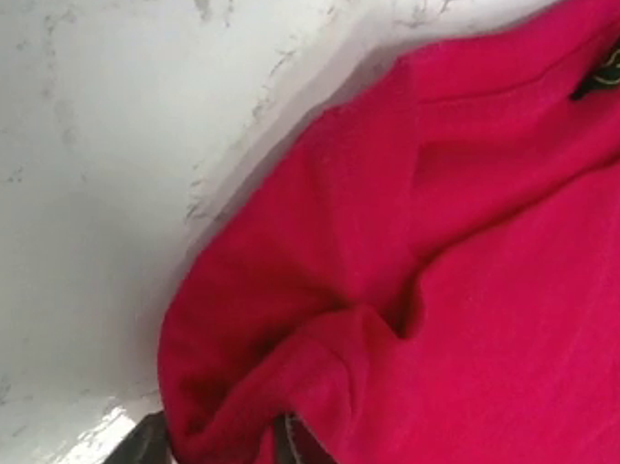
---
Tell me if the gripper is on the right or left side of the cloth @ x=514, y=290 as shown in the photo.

left

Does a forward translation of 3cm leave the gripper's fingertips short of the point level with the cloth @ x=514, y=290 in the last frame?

yes

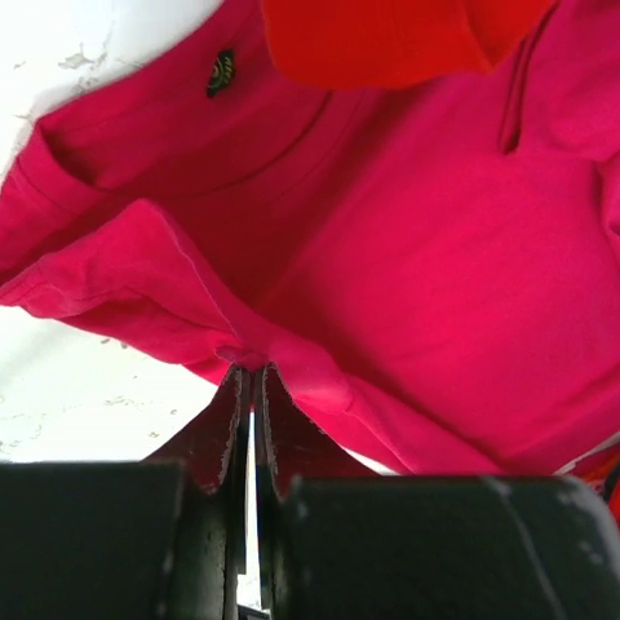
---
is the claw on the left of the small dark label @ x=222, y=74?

no

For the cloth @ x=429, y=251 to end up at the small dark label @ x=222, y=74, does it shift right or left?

left

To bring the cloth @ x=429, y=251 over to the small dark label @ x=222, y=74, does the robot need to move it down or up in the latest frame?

up

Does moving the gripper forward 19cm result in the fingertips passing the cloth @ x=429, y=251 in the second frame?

yes

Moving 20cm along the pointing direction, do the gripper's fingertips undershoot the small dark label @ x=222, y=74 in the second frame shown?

no

